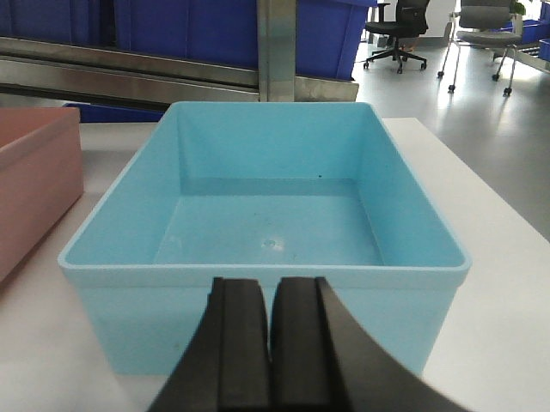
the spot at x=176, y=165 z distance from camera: 496mm
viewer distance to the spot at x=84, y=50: 715mm
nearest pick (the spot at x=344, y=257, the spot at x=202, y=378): the spot at x=202, y=378
